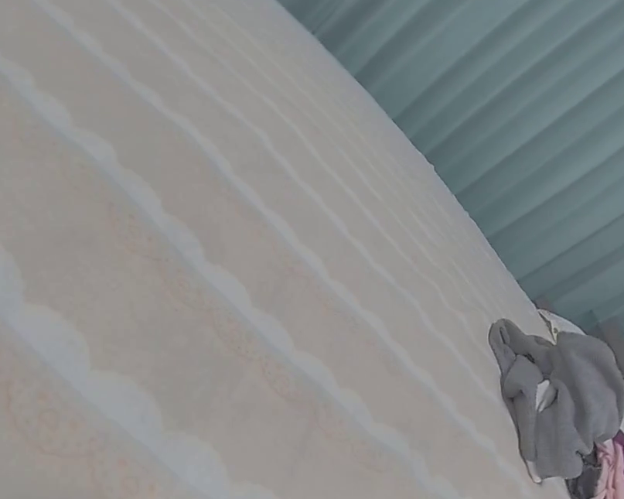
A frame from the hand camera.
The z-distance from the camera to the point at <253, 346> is 158mm.
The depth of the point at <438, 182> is 1026mm.
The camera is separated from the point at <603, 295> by 1446mm.
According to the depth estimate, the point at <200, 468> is 106mm from the camera.
